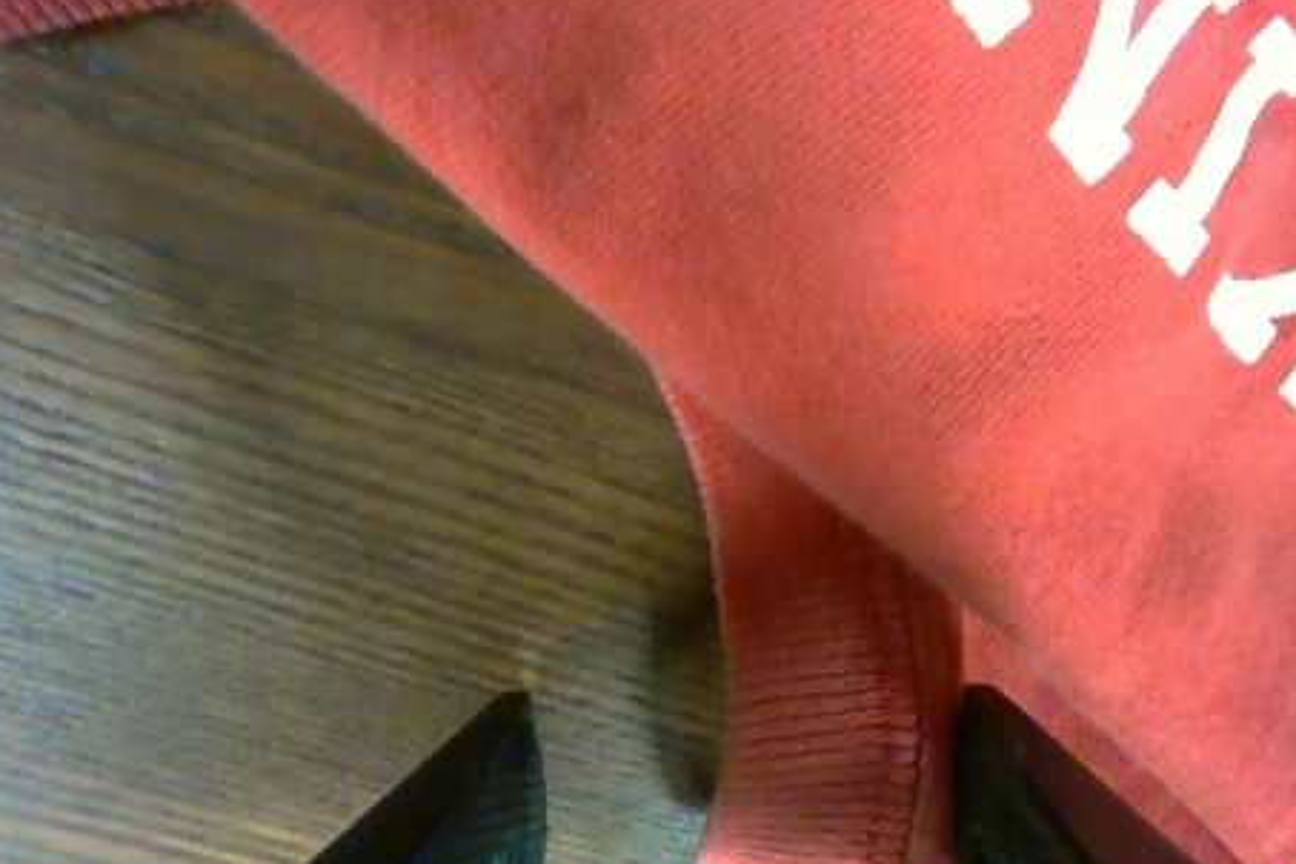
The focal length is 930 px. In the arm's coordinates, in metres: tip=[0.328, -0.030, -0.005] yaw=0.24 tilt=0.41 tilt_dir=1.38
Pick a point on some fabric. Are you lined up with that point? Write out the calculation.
Fabric: pixel (1100, 210)
Spot straight below the gripper: (747, 737)
Gap right in the image ≈ 0.035 m
Gap up in the image ≈ 0.053 m
Image right, in the arm's axes = (cos(yaw), sin(yaw)) = (cos(0.24), sin(0.24)) = (0.971, 0.238)
Image up, in the arm's axes = (-sin(yaw), cos(yaw)) = (-0.238, 0.971)
Move = gap right * image right + gap up * image up = 0.035 * (0.971, 0.238) + 0.053 * (-0.238, 0.971) = (0.021, 0.060) m
New position = tip + move = (0.328, -0.030) + (0.021, 0.060) = (0.349, 0.030) m
Distance to move = sqrt(0.021^2 + 0.060^2) = 0.064 m
Lined up (within 0.02 m)? 0.064 >= 0.02, so no
